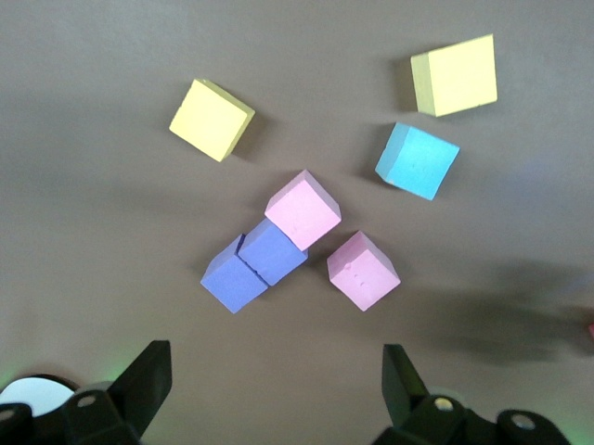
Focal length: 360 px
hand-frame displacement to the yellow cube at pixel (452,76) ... 0.157 m to the right / 0.190 m up / 0.197 m forward
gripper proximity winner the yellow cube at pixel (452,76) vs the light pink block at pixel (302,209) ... the light pink block
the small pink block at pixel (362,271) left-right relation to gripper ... right
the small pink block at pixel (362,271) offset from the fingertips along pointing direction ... 0.261 m
